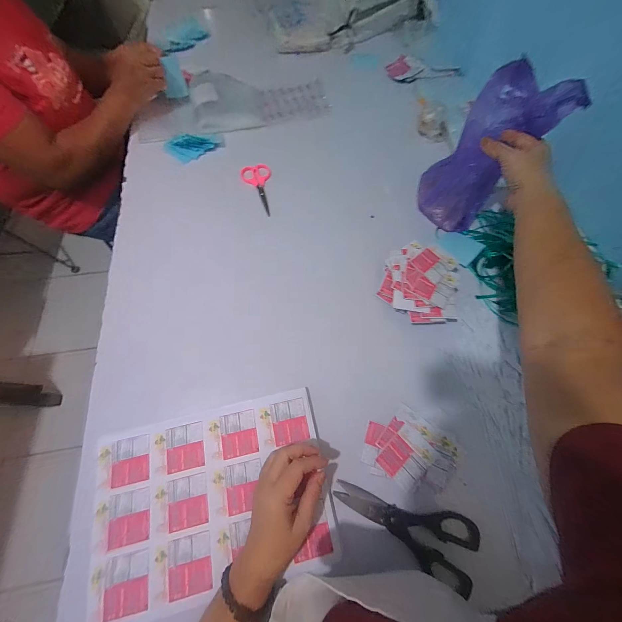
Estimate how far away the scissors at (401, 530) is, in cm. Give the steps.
Opposite edges: (332, 491), (473, 584)
Real size across the line of sight ≈ 22.1 cm
Size in the image = √((473 - 332)² + (584 - 491)²) = 169 px
Focal length ≈ 260 px
Depth = focal length · real size / size in the image = 260 · 22.1 / 169 = 34.0 cm
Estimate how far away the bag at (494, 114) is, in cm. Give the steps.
Opposite edges: (582, 79), (437, 227)
Real size across the line of sight ≈ 38.5 cm
Size in the image = √((582 - 437)² + (227 - 79)²) = 207 px
Depth = focal length · real size / size in the image = 260 · 38.5 / 207 = 48.4 cm
